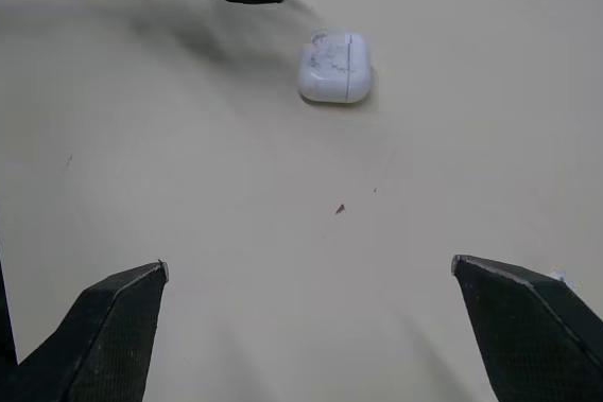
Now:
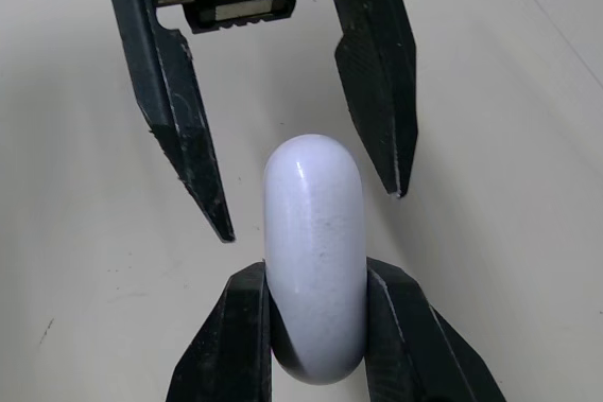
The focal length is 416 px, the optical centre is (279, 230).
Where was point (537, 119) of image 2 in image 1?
[455, 23]
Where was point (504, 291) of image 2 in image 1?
[464, 122]
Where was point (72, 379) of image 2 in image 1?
[121, 238]
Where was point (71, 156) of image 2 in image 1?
[84, 86]
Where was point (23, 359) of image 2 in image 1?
[70, 232]
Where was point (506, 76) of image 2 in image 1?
[425, 1]
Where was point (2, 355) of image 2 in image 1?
[48, 234]
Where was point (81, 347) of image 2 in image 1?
[124, 214]
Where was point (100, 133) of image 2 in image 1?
[107, 68]
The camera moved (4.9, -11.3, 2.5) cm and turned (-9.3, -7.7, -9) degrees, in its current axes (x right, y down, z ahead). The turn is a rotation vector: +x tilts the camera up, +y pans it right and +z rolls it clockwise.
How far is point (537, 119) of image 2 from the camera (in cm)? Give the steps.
In image 1: (455, 23)
Lens distortion: small
Without the rotation = (455, 23) rotated by (9.3, 7.7, 9) degrees = (591, -49)
Parallax in y = -49 - 119 = -168 px
Pixels from centre = -49 - 230 = -279 px
Depth = (focal length · move down - pixels from centre · move ahead) / parallax = (416 · (-11.3) - (-279) · 2.5) / (-168) = (-4700.8 - (-697.5)) / (-168) = -4003.3 / (-168) = 23.8 cm
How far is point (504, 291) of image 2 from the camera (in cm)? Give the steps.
In image 1: (464, 122)
Lens distortion: small
Without the rotation = (464, 122) rotated by (9.3, 7.7, 9) degrees = (571, 74)
Parallax in y = 74 - 291 = -217 px
Pixels from centre = 74 - 230 = -156 px
Depth = (focal length · move down - pixels from centre · move ahead) / parallax = (416 · (-11.3) - (-156) · 2.5) / (-217) = (-4700.8 - (-390)) / (-217) = -4310.8 / (-217) = 19.9 cm
